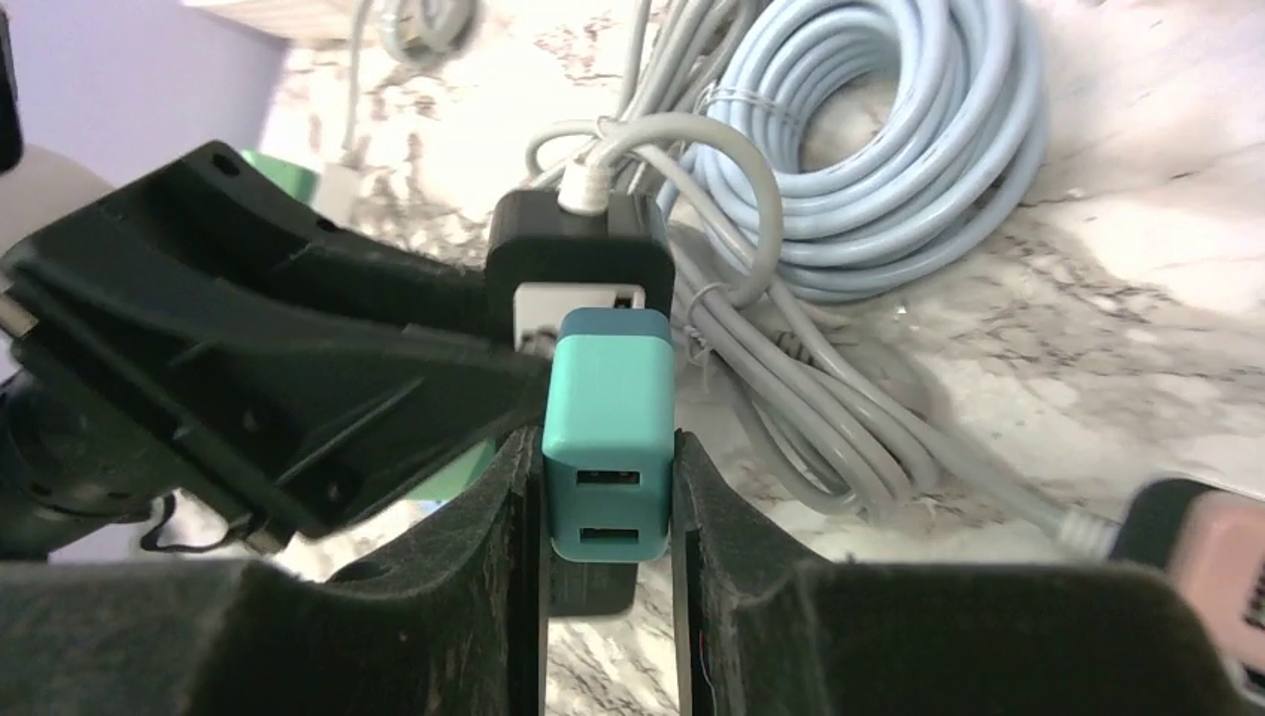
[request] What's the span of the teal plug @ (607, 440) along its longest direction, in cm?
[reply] My estimate is 5.5 centimetres.
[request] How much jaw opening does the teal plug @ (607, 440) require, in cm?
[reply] Roughly 2.5 centimetres.
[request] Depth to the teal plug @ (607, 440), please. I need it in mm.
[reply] Somewhere near 124 millimetres.
